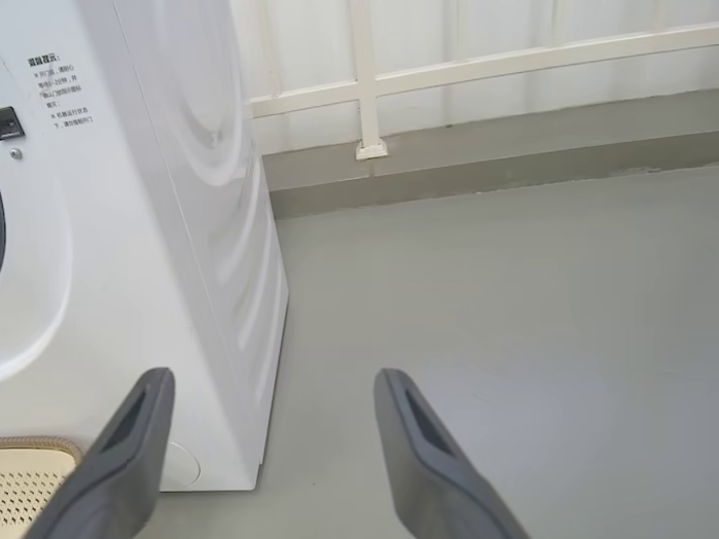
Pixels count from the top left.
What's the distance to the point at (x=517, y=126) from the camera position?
~128.1 centimetres
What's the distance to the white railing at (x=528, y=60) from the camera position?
~114.3 centimetres
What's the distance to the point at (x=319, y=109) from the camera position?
~121.8 centimetres
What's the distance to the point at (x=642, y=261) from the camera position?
~89.6 centimetres
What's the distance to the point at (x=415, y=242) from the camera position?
~103.5 centimetres
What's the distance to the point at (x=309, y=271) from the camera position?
~99.4 centimetres
